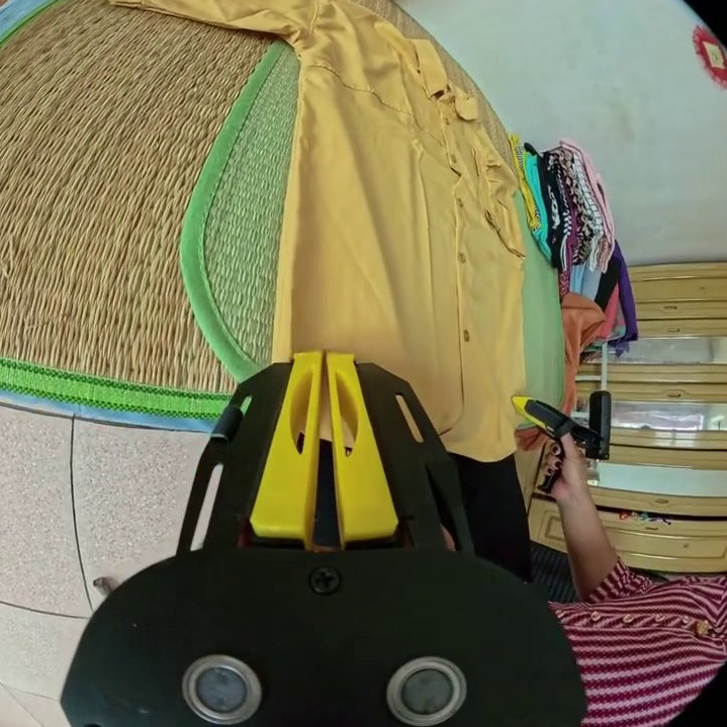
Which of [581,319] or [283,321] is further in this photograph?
[581,319]

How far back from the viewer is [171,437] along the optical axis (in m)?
0.599

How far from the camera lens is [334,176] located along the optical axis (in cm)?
21.4

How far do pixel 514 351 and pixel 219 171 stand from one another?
0.573 metres

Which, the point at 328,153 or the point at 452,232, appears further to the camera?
the point at 452,232

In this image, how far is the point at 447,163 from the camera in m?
0.390

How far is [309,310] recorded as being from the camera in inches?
7.81

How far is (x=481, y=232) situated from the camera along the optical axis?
0.462 m

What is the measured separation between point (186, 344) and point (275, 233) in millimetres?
100

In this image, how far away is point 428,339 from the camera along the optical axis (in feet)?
1.032

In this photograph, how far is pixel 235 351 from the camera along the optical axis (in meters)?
0.163

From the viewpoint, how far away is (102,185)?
10.1cm

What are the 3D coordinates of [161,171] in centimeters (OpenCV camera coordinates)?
(-12.3, -12.4, 12.6)

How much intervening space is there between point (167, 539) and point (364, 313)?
825mm

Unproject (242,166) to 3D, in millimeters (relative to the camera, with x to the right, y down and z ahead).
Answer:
(-83, -143, 163)

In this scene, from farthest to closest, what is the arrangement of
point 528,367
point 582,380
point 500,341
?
point 582,380 > point 528,367 > point 500,341

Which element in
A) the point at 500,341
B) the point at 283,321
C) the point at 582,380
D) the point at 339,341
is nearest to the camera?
the point at 283,321

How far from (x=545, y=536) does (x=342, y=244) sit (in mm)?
2129

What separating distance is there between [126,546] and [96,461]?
263 millimetres

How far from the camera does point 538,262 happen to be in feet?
2.689

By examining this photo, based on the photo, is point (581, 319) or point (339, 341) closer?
point (339, 341)

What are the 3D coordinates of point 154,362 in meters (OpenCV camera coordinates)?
(-0.116, -0.001, 0.131)

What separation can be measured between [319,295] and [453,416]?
0.242m
